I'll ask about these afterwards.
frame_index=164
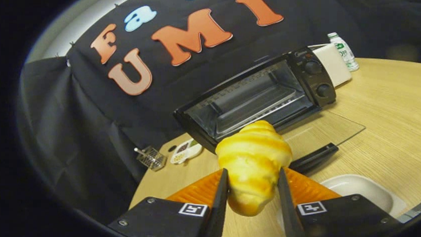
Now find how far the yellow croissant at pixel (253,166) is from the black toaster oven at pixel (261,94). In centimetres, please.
Somewhere around 41.0 centimetres.
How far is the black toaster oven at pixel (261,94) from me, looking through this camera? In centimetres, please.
The black toaster oven at pixel (261,94) sits about 49.3 centimetres away.
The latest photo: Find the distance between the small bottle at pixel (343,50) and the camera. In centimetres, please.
The camera is 38.9 centimetres from the small bottle at pixel (343,50).
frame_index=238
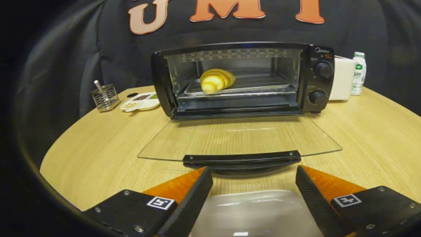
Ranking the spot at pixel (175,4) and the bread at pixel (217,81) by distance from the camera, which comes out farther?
The spot at pixel (175,4) sits farther back.
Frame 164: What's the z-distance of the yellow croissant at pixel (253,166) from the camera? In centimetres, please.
12.6 centimetres from the camera.
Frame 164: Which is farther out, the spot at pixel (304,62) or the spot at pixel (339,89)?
The spot at pixel (339,89) is further.
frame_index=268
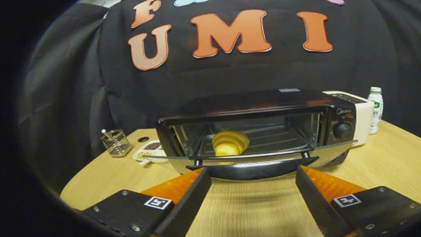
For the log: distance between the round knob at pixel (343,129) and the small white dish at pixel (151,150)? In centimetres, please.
56.6 centimetres or so.
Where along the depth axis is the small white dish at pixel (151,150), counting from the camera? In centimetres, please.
Around 55.3 centimetres.
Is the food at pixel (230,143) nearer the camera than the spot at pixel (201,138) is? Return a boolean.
true
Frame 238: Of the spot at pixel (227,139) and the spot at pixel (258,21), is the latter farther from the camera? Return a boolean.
true
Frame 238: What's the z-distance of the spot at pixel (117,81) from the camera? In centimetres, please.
Somewhere near 96.0 centimetres.
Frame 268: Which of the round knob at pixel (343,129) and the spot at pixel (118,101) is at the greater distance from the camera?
My answer is the spot at pixel (118,101).
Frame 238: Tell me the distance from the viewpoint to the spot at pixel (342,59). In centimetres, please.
I'd say 30.8 centimetres.
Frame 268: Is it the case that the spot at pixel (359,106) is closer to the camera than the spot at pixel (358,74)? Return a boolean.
true
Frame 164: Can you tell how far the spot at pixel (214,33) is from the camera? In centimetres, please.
74.0 centimetres or so.
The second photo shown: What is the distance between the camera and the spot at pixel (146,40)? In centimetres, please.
It's roughly 77.6 centimetres from the lens.
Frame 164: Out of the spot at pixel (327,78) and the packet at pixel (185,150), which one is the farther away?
The packet at pixel (185,150) is deeper.
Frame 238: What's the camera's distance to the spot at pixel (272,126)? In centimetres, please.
Its depth is about 30.7 centimetres.
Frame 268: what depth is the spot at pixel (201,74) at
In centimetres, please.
Somewhere near 77.4 centimetres.
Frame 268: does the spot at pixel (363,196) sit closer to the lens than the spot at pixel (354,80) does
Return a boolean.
true
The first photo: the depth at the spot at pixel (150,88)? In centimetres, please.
Roughly 91.2 centimetres from the viewpoint.
